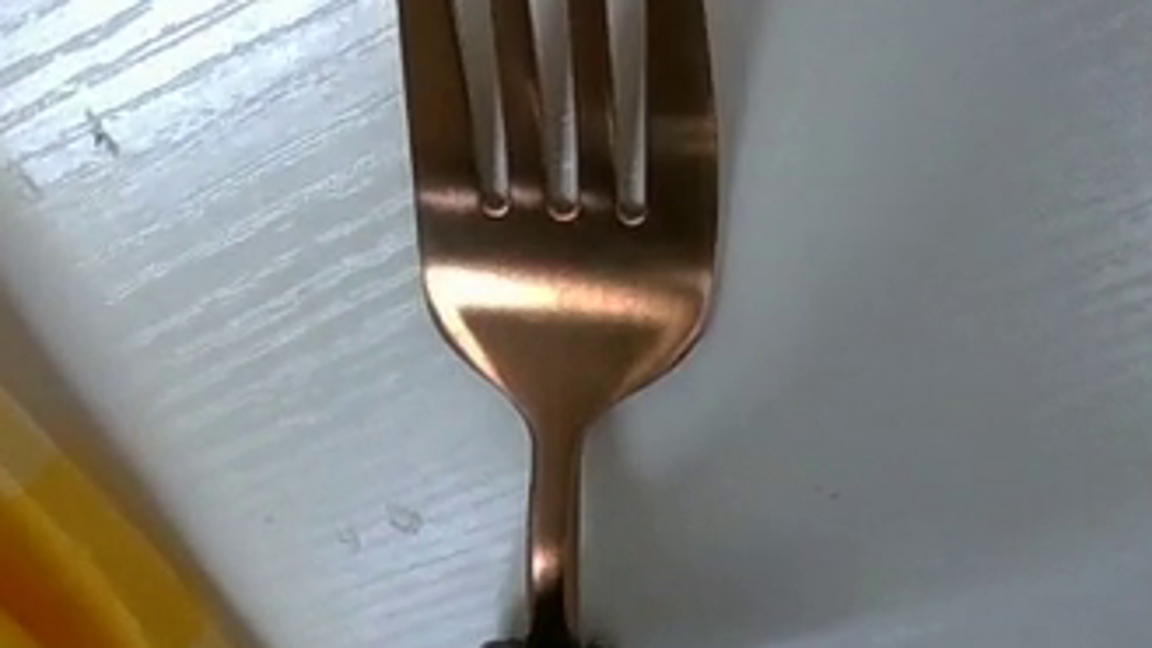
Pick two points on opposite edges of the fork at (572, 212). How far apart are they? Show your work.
Physical size ~ 2.5 cm
Edges: (417, 228), (716, 198)
Size in pixels = sqrt((716 - 417)**2 + (228 - 198)**2) = 301 px
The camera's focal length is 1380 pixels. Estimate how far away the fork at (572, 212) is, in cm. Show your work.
Depth = focal length * physical size / size in pixels = 1380 * 2.5 / 301 = 11.5 cm
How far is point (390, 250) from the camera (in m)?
0.123
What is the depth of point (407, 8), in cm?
10.8
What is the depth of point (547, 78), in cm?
11.3
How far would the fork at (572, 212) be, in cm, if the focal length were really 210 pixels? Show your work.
Depth = focal length * physical size / size in pixels = 210 * 2.5 / 301 = 1.7 cm
